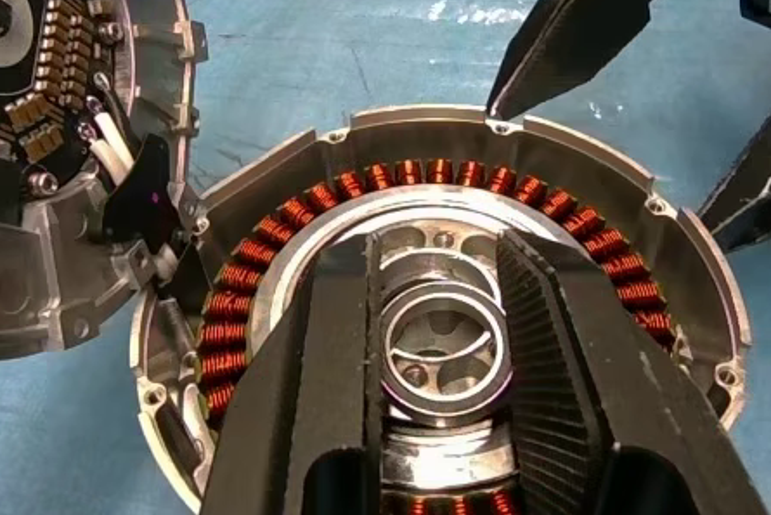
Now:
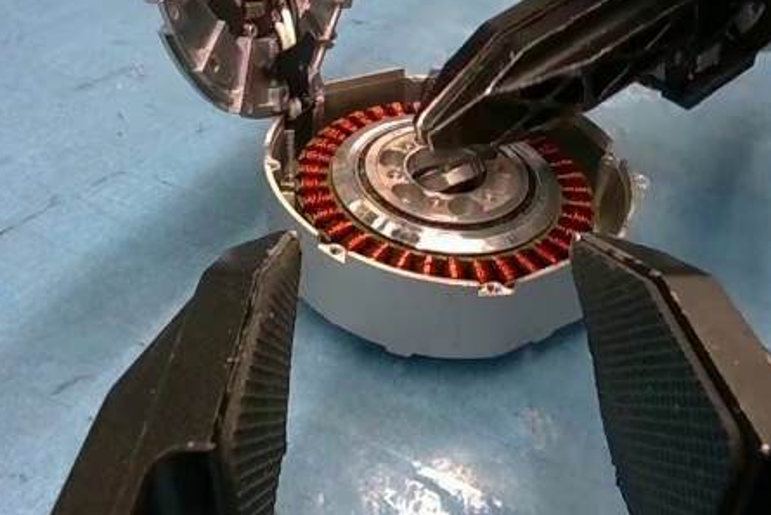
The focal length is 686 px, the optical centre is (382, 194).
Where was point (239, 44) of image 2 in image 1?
[27, 225]
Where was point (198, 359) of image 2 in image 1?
on the gripper
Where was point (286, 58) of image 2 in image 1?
[124, 198]
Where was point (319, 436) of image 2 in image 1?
out of view
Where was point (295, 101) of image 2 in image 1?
[162, 253]
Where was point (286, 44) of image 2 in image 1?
[118, 173]
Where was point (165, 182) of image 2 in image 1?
[3, 407]
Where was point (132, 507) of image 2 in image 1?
on the gripper
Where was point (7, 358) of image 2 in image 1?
out of view
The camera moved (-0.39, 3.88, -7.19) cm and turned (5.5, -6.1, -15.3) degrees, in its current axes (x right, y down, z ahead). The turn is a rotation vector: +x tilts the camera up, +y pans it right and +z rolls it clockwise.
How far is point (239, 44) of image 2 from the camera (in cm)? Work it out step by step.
Match in image 1: (27, 225)
Lens distortion: small
Corrected for the turn = (27, 225) rotated by (-5.5, 6.1, 15.3) degrees = (109, 206)
Shift in y = 206 - 44 = 162 px
Pixels from centre = 206 - 194 = 12 px
Depth = (focal length * move down - pixels from centre * move ahead) / shift = (686 * 3.88 - 12 * (-7.19)) / 162 = (2661.68 - (-86.28)) / 162 = 2747.96 / 162 = 17.0 cm
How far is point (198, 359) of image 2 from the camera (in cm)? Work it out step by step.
Match in image 1: it moves with the camera, so can't triangulate
Depth: about 7.0 cm
